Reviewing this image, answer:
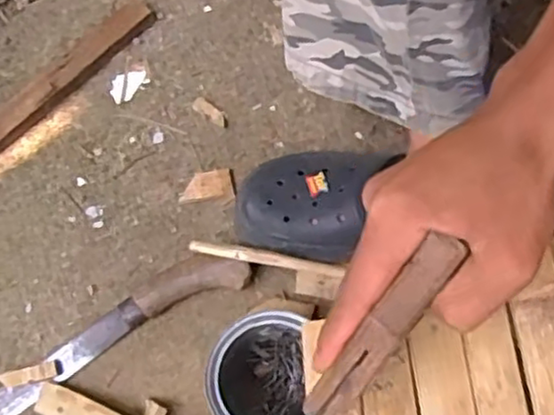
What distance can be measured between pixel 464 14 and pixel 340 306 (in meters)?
0.29

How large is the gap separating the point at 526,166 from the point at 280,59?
0.54 metres

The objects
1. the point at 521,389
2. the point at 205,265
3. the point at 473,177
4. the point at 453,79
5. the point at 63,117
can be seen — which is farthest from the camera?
the point at 63,117

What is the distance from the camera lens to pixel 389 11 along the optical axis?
51.9cm

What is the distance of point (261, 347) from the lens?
0.66 metres

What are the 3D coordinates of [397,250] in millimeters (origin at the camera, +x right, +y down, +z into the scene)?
(53, 19, 298)

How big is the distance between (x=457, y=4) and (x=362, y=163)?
207 millimetres

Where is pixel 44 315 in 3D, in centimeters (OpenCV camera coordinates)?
(-23.3, 10.9, 71.1)

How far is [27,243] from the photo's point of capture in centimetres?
73.5

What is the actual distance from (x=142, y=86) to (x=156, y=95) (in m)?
0.02

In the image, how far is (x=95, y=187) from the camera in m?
0.75

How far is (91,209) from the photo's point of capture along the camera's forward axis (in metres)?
0.74

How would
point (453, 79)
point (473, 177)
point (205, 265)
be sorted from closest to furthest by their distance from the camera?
point (473, 177) < point (453, 79) < point (205, 265)

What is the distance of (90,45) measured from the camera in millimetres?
788

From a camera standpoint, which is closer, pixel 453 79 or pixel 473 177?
pixel 473 177

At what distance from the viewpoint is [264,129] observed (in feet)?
2.52

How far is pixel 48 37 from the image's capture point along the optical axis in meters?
0.82

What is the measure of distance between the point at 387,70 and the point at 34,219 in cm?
40.8

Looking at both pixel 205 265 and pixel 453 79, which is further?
pixel 205 265

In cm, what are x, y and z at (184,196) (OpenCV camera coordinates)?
(-9.6, -1.1, 73.4)

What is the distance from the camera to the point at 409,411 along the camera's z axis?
38.4cm

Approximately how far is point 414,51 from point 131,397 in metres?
0.42
